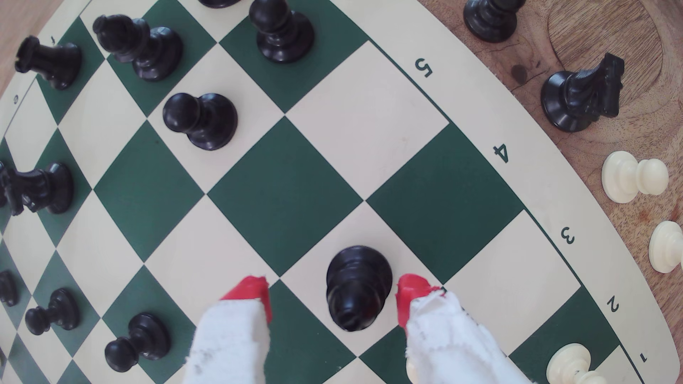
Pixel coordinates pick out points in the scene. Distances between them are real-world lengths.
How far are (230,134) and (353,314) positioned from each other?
7.0 cm

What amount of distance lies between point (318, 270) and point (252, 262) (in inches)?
0.86

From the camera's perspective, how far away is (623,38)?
0.425 ft

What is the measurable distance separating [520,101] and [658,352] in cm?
12.6

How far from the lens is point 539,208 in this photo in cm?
13.4

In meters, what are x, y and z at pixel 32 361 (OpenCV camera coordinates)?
(-0.175, 0.087, 0.148)

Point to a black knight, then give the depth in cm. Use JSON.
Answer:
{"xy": [580, 97], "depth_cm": 11.2}

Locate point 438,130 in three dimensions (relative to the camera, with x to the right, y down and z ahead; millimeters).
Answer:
(25, -22, 134)

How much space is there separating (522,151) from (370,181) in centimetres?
5.0

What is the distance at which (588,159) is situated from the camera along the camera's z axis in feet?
0.437

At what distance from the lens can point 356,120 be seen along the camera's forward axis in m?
0.135

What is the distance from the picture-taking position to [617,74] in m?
0.096

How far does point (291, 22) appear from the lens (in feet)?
0.389

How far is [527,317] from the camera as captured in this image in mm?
135

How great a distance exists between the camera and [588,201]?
0.435 ft
